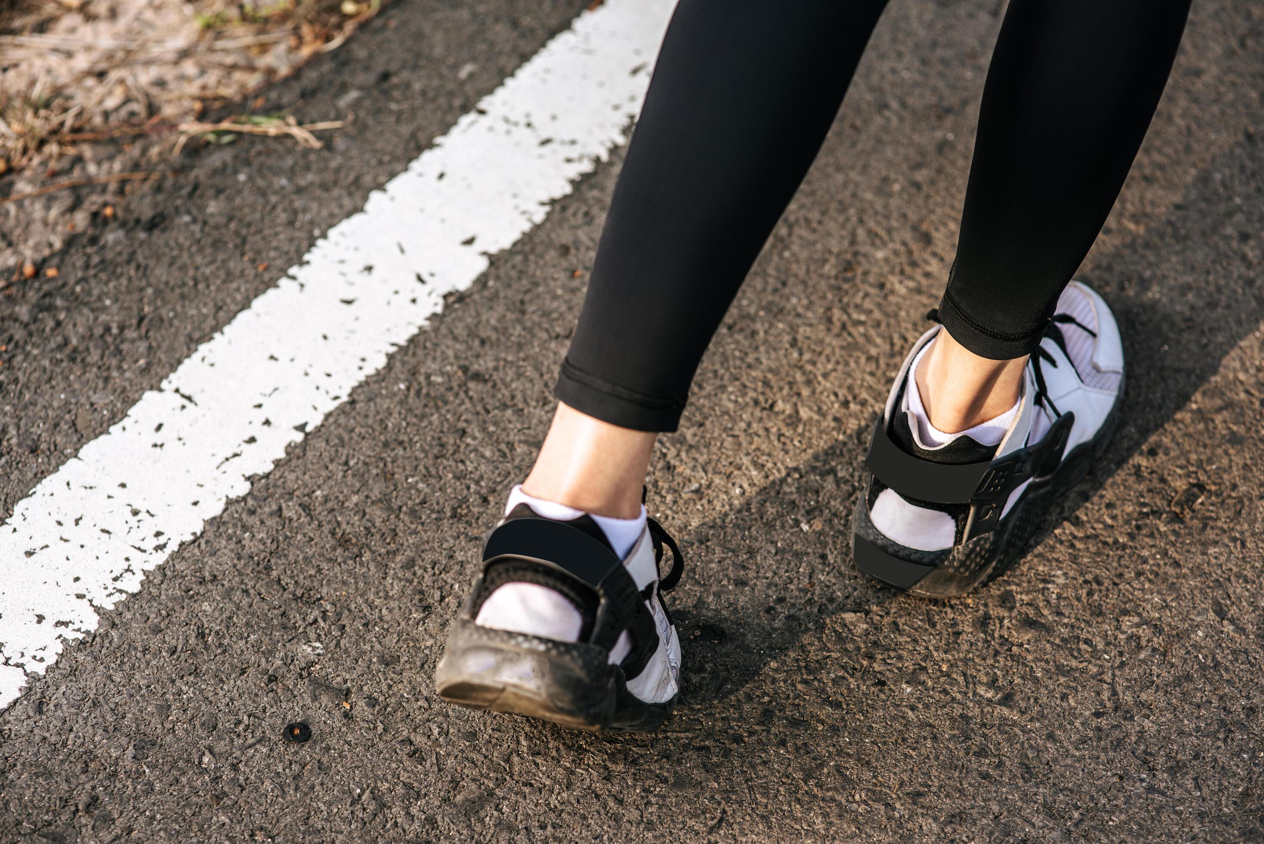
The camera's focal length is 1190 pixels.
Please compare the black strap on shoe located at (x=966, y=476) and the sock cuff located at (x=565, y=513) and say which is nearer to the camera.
sock cuff
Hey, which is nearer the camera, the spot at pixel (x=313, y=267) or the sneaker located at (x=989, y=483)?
sneaker located at (x=989, y=483)
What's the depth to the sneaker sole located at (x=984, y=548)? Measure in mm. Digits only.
707
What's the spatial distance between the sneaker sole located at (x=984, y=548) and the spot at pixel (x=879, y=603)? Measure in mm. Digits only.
71
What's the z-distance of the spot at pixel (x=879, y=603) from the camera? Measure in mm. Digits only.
728
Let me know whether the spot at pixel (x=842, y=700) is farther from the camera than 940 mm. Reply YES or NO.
NO
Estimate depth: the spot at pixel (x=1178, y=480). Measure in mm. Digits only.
785
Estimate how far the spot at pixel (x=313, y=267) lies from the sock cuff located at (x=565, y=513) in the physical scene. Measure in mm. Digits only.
424
